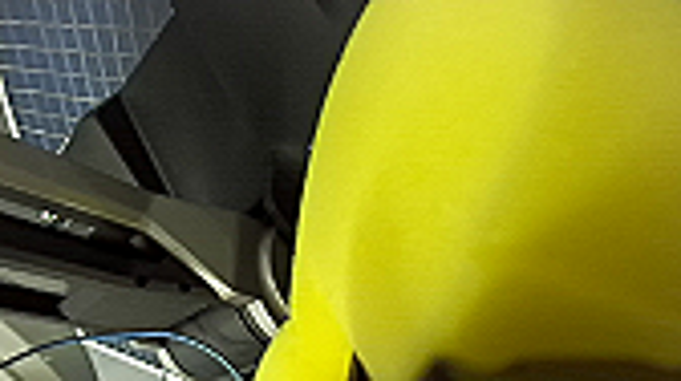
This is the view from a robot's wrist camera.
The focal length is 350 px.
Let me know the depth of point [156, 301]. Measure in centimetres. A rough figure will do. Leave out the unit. 28
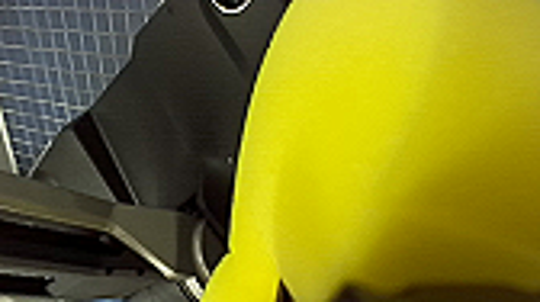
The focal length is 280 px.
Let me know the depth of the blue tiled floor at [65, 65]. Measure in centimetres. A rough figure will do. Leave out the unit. 80
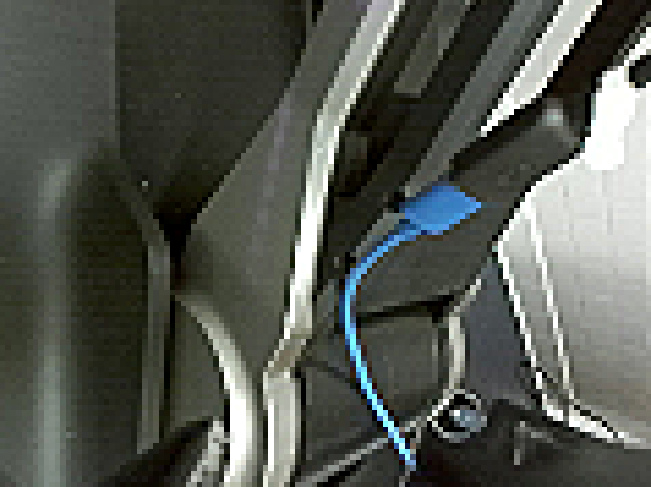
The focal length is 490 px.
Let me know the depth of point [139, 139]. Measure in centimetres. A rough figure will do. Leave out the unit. 27
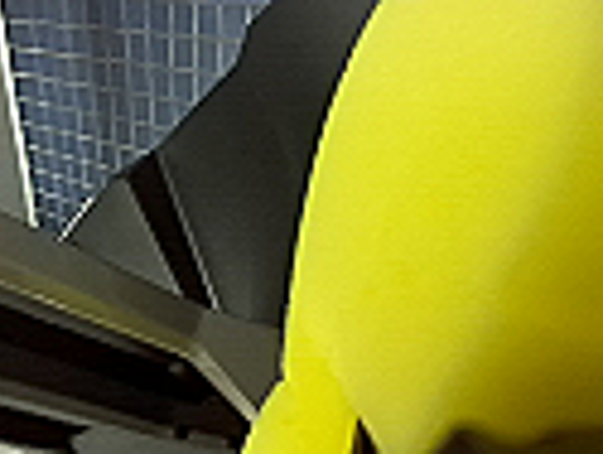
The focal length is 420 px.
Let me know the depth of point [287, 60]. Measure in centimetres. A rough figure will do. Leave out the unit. 32
